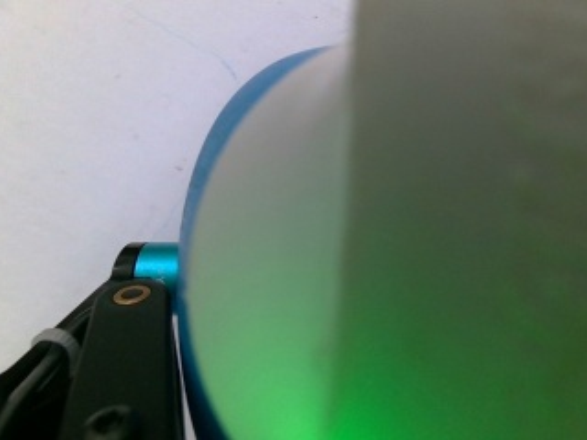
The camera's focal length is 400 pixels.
What is the distance between the camera and the surface at x=72, y=209?
=> The surface at x=72, y=209 sits 9.7 in from the camera.
In this image, is the surface at x=26, y=319 over 3.9 in away from the camera? Answer yes or no.
=> yes
What's the depth to the surface at x=116, y=123?
=> The distance between the lens and the surface at x=116, y=123 is 10.1 in.
What distance is the surface at x=70, y=299 from the camera at?
=> From the lens, the surface at x=70, y=299 is about 9.4 in away.
depth from camera for the surface at x=254, y=70
=> The surface at x=254, y=70 appears at a camera distance of 10.3 in.
How far is the surface at x=132, y=109 from me, looking through this camera?
=> The photo places the surface at x=132, y=109 at a depth of 10.1 in.
